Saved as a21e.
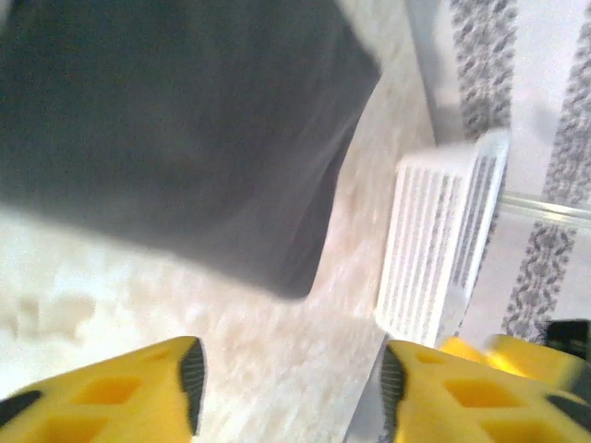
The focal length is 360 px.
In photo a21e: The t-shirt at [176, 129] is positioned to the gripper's left.
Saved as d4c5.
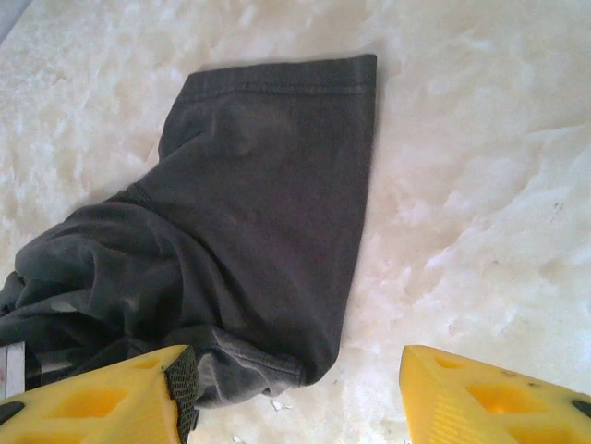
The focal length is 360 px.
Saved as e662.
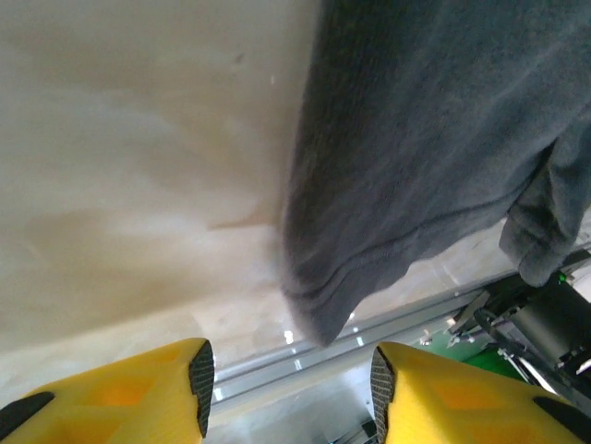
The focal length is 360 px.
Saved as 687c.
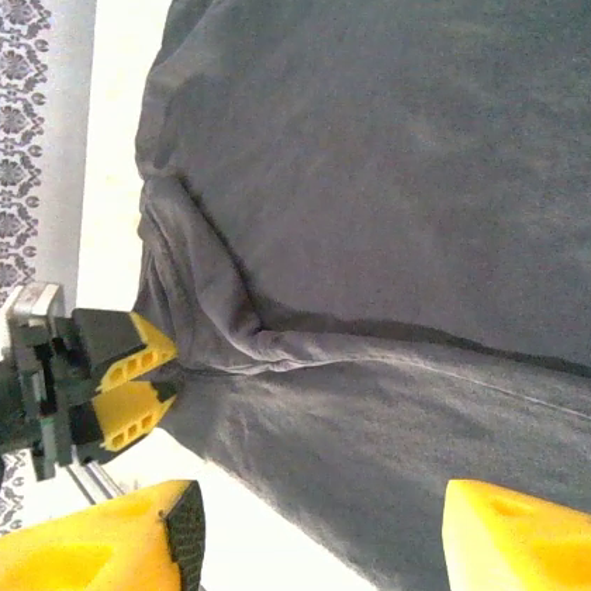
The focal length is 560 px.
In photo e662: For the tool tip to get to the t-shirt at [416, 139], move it 3 cm right, 5 cm up and 2 cm forward.
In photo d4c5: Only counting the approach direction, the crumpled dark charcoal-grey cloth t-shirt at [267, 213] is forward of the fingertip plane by 16 cm.
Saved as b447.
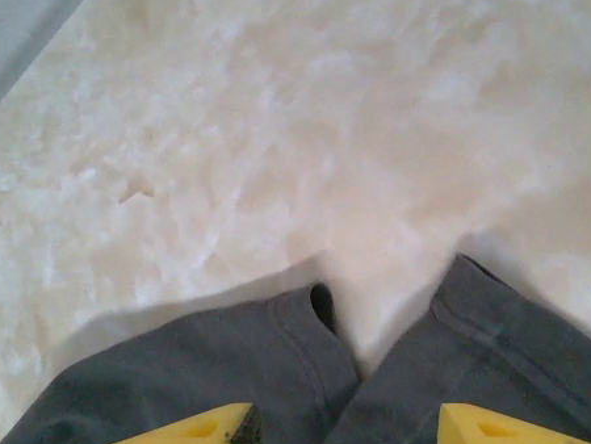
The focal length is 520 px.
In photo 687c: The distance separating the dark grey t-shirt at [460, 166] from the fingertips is 19 cm.
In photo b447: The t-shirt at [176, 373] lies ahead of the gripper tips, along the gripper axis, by 11 cm.
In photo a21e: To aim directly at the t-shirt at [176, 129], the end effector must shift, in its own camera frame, up.
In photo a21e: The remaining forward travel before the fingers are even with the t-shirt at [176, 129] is 15 cm.
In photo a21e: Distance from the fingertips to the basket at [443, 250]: 42 cm.
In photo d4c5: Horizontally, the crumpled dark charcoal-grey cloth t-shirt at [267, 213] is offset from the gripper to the left.
